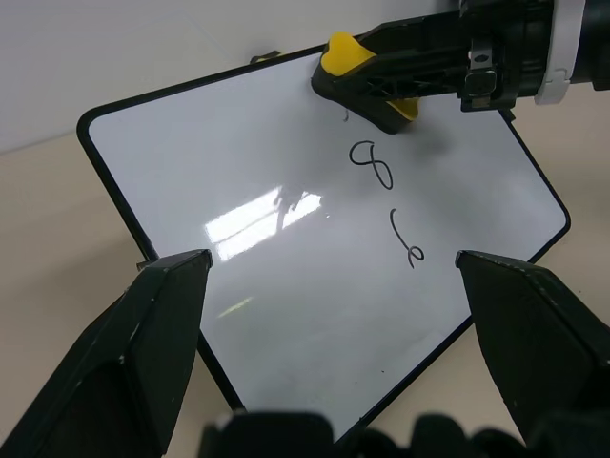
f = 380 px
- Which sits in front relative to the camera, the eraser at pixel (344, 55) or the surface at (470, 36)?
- the surface at (470, 36)
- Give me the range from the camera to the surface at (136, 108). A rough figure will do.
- 182 millimetres
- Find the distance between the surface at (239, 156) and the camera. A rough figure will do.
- 196 millimetres
